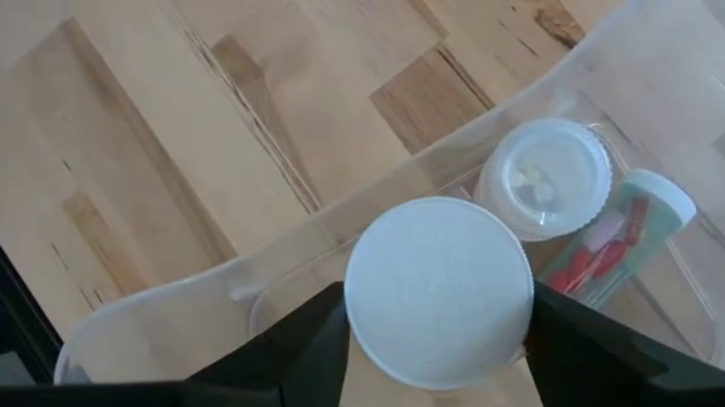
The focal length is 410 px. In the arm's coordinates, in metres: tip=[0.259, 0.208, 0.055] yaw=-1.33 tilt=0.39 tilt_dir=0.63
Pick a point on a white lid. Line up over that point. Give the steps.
White lid: at (438, 278)
Going straight down, the gripper lands at: (442, 296)
Error right in the image ≈ 0.000 m
Error up in the image ≈ 0.006 m
Image right, in the arm's axes = (cos(yaw), sin(yaw)) = (cos(-1.33), sin(-1.33)) = (0.238, -0.971)
Image up, in the arm's axes = (-sin(yaw), cos(yaw)) = (0.971, 0.238)
Move = error right * image right + error up * image up = 0.000 * (0.238, -0.971) + 0.006 * (0.971, 0.238) = (0.006, 0.001) m
Goal = tip + move = (0.259, 0.208) + (0.006, 0.001) = (0.265, 0.209) m
Length of the move = sqrt(0.006^2 + 0.001^2) = 0.006 m
Lined up before moving (within 0.02 m)? 0.006 < 0.02, so yes
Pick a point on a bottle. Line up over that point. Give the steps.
Bottle: at (649, 209)
Going straight down, the gripper lands at: (442, 296)
Error right in the image ≈ 0.070 m
Error up in the image ≈ 0.025 m
Image right, in the arm's axes = (cos(yaw), sin(yaw)) = (cos(-1.33), sin(-1.33)) = (0.238, -0.971)
Image up, in the arm's axes = (-sin(yaw), cos(yaw)) = (0.971, 0.238)
Move = error right * image right + error up * image up = 0.070 * (0.238, -0.971) + 0.025 * (0.971, 0.238) = (0.041, -0.062) m
Goal = tip + move = (0.259, 0.208) + (0.041, -0.062) = (0.300, 0.146) m
Length of the move = sqrt(0.041^2 + (-0.062)^2) = 0.074 m
Lined up before moving (within 0.02 m)? 0.074 >= 0.02, so no
